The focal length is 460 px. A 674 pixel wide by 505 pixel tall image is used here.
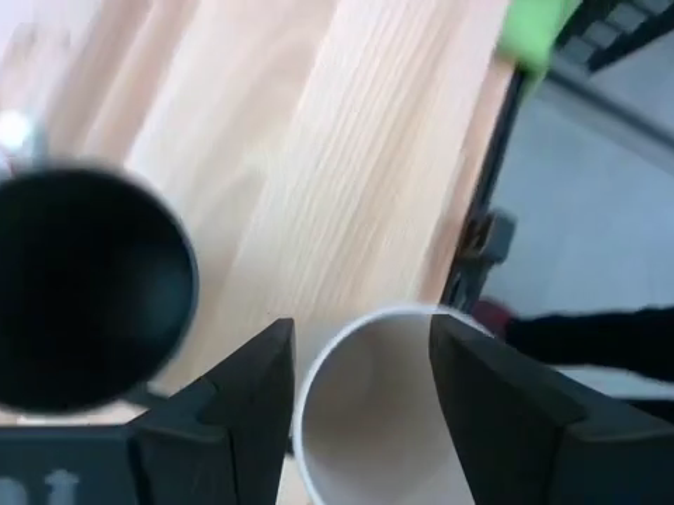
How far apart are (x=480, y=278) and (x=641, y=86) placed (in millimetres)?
1662

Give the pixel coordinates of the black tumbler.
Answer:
(61, 289)

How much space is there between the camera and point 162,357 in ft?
0.47

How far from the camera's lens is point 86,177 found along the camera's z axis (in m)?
0.14

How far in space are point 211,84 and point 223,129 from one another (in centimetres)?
2.9

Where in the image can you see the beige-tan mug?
[374, 404]

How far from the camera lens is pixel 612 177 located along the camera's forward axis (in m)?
1.59

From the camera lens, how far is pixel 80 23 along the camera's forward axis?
0.40 metres

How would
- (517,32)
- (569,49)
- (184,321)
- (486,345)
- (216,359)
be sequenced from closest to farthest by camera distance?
(486,345), (184,321), (216,359), (517,32), (569,49)

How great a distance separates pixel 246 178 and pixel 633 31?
2.190 ft

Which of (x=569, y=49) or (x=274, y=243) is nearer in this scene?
(x=274, y=243)

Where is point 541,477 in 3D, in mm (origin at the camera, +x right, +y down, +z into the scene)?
(28, 31, 63)

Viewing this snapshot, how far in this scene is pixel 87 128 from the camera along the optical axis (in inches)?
15.38

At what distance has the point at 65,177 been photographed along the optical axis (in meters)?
0.14

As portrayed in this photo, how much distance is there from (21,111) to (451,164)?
35.9 cm

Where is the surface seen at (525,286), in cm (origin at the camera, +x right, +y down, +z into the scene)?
(59.2, 10.8, 145.0)

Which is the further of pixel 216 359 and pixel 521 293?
pixel 521 293

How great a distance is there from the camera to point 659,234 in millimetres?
1615

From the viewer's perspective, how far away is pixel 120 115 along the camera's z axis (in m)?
0.40
